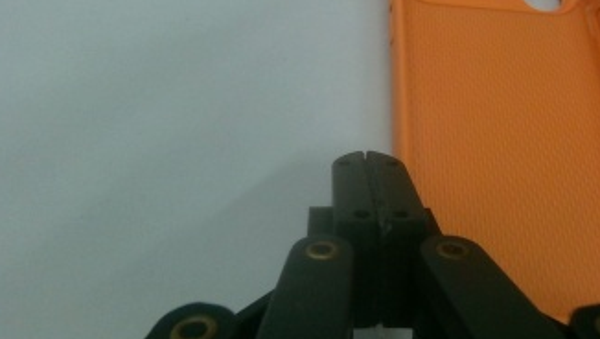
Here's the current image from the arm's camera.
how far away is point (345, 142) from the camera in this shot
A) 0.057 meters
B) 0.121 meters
B
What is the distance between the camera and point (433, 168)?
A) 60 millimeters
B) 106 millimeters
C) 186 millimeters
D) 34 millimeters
B
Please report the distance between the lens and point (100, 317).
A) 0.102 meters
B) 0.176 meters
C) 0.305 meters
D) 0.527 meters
A
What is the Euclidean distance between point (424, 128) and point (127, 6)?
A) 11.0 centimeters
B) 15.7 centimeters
A
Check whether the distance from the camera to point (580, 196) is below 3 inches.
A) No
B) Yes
A
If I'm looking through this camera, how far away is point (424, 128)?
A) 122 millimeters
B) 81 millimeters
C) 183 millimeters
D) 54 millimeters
A
